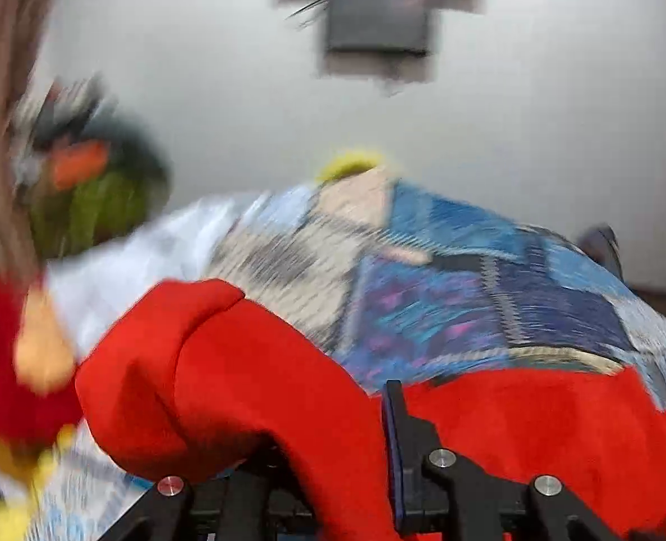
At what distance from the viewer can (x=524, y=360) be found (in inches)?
11.58

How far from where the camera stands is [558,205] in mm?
1274

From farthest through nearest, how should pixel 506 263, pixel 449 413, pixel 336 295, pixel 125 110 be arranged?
pixel 125 110, pixel 506 263, pixel 336 295, pixel 449 413

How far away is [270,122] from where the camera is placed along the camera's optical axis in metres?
1.296

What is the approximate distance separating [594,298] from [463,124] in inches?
39.06

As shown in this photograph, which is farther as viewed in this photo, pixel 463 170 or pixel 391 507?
pixel 463 170

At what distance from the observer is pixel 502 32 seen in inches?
38.47

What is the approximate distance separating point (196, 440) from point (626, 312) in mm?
580

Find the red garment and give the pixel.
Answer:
(247, 381)

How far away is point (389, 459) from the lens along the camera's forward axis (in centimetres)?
7.3

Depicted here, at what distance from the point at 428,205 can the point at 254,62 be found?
1033 millimetres

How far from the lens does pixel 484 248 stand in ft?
1.828

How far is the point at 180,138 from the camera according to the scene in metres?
1.355

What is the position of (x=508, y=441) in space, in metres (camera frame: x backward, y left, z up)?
(-0.198, -0.123, -0.119)

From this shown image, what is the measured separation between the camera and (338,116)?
125.9 cm

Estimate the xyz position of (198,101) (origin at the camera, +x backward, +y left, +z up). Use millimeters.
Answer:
(-1270, 578, 729)

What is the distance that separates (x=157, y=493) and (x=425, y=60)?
1395 millimetres

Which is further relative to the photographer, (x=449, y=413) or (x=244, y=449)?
(x=449, y=413)
